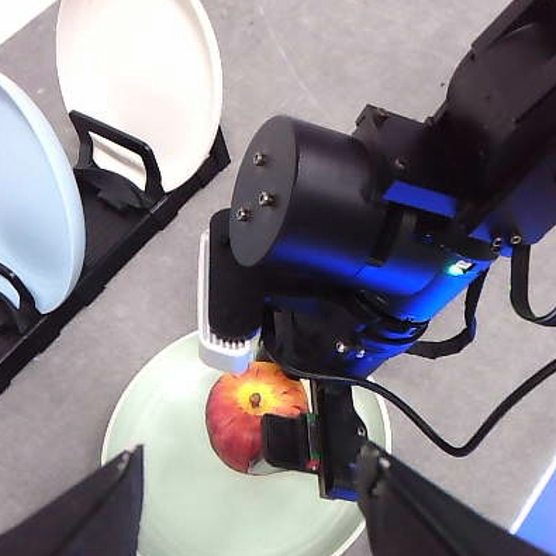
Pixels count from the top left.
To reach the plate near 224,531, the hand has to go left.
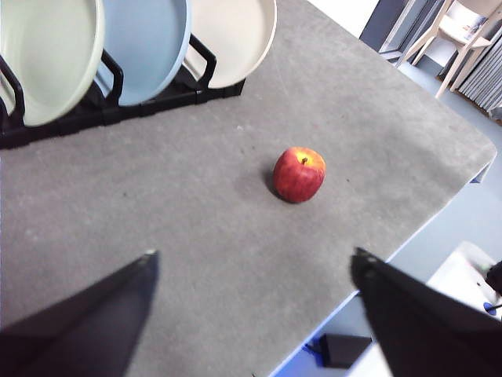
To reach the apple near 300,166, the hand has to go right.
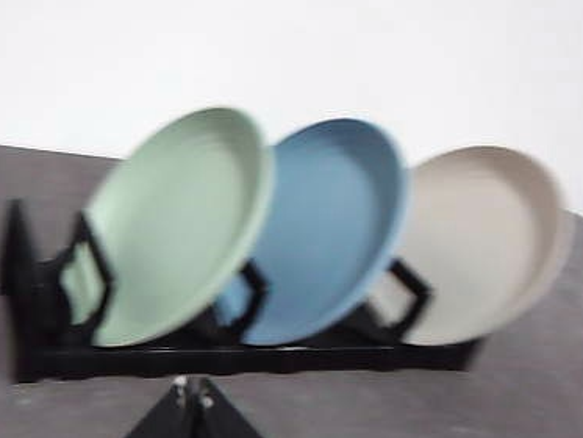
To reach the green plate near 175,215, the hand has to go left.
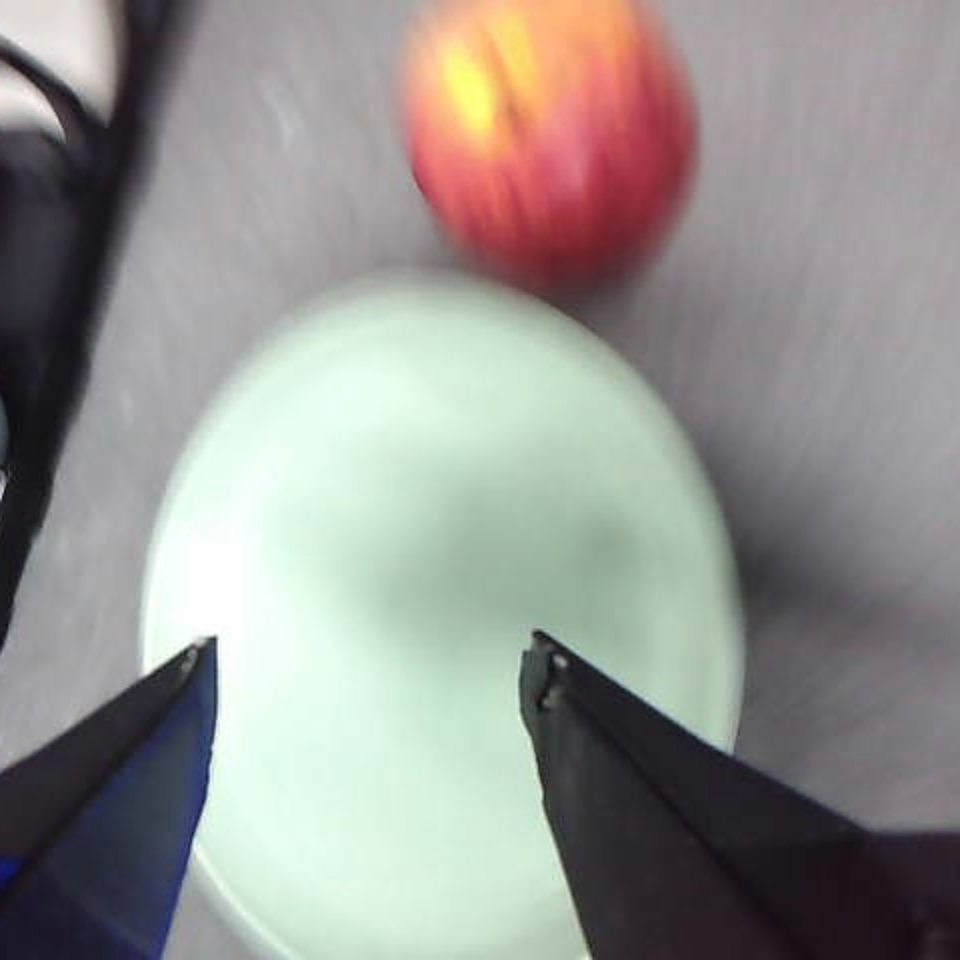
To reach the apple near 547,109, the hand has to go right.
